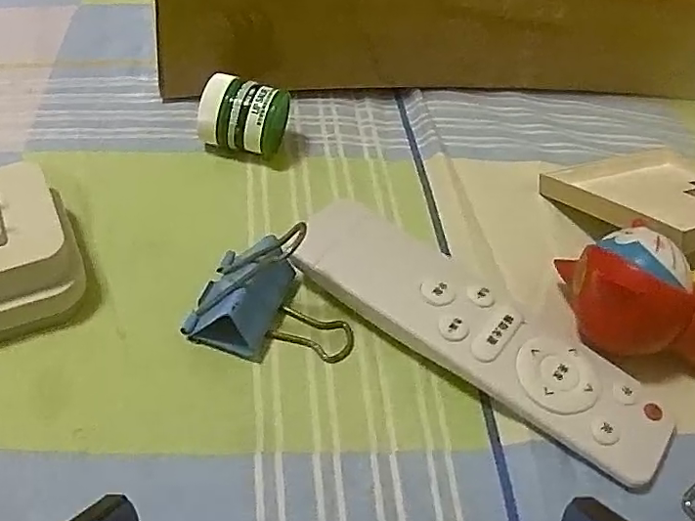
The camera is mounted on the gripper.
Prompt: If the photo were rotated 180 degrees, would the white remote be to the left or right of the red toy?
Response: right

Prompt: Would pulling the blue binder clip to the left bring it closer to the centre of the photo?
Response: no

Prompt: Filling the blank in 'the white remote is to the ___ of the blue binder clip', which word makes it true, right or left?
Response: right

